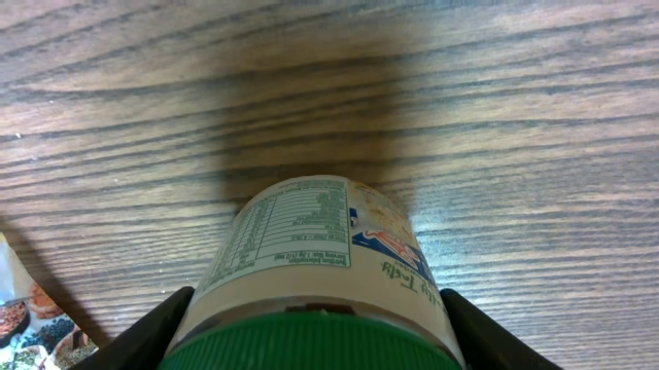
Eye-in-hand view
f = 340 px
the printed label at <320, 252> left/right from fingers (mm) = left: 1
the jar at <320, 344> distance from fingertips (mm) = 42
